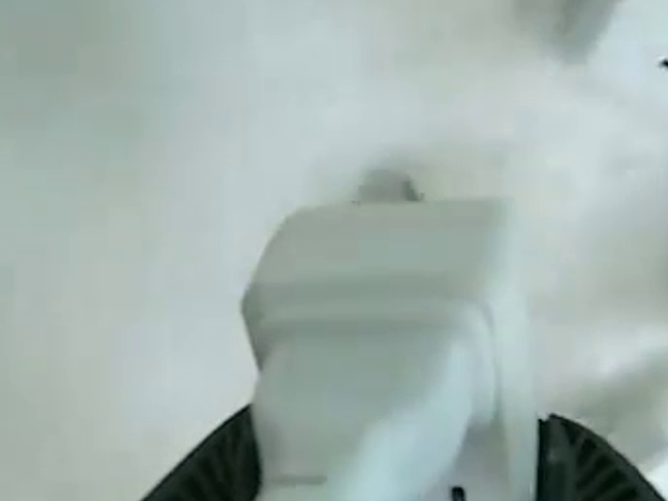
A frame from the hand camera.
- shallower of the surface at (141, 125) and the surface at (400, 264): The surface at (400, 264).
- straight-line distance the surface at (217, 312) to the surface at (334, 388): 0.112 m.
- farther object (the surface at (577, 73) | the surface at (334, 388)): The surface at (577, 73).
- Euclidean the surface at (213, 160)–the surface at (26, 322): 0.056 m.
- distance camera to the surface at (26, 322): 0.205 m.
- depth reading for the surface at (213, 160): 0.195 m.
- Euclidean the surface at (400, 264)–the surface at (577, 73): 0.102 m.
